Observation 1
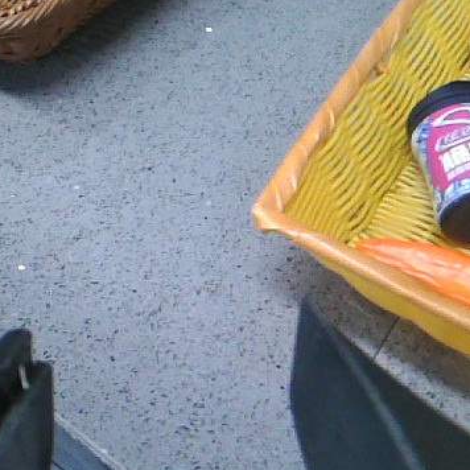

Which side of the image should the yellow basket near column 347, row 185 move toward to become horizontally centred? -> Left.
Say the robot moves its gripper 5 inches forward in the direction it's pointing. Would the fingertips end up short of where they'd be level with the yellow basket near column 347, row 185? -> Yes.
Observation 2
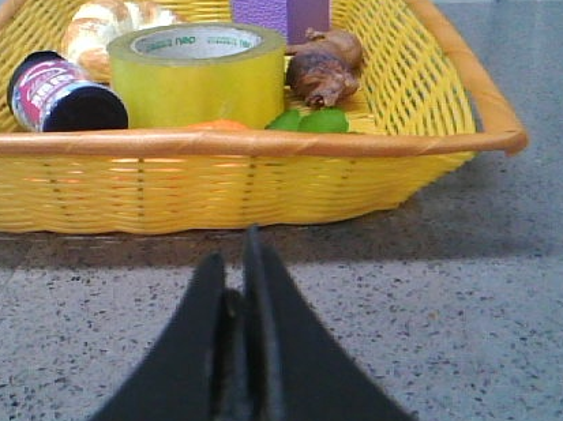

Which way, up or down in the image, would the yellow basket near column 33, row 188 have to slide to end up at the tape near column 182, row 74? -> Up.
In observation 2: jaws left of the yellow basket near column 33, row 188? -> No.
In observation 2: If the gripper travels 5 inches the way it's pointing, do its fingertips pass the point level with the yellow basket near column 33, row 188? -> No.
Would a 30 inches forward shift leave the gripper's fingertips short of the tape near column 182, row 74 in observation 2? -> No.
